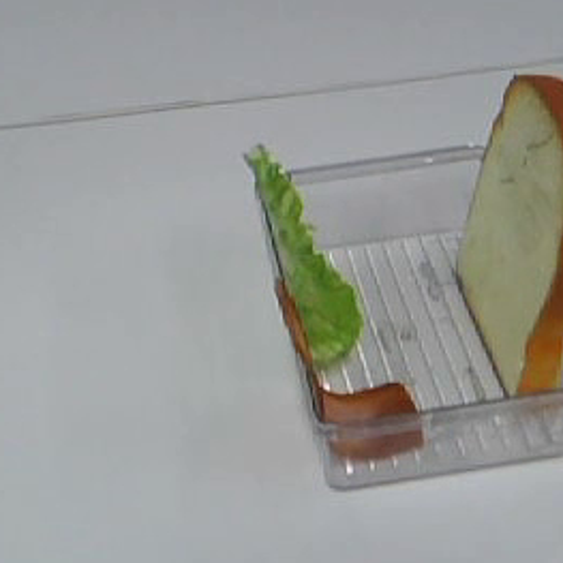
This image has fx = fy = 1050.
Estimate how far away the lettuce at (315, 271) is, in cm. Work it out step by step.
Physical size ≈ 10.6 cm
Opposite edges: (279, 166), (344, 354)
Size in the image = √((344 - 279)² + (354 - 166)²) = 199 px
Depth = focal length × physical size / size in the image = 1050 × 10.6 / 199 = 55.9 cm
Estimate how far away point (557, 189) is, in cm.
45.2
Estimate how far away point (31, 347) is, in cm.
56.5
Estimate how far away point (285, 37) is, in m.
0.780
